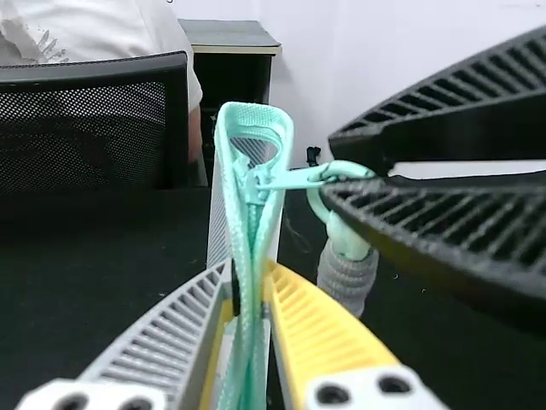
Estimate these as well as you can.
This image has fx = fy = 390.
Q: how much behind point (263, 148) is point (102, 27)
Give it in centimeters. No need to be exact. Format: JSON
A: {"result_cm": 37}
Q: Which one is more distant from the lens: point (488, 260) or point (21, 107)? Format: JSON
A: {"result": "point (21, 107)"}
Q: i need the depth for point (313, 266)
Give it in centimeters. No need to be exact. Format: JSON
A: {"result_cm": 40}
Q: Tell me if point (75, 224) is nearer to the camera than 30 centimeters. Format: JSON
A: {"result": false}
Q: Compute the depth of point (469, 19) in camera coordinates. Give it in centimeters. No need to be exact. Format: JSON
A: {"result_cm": 95}
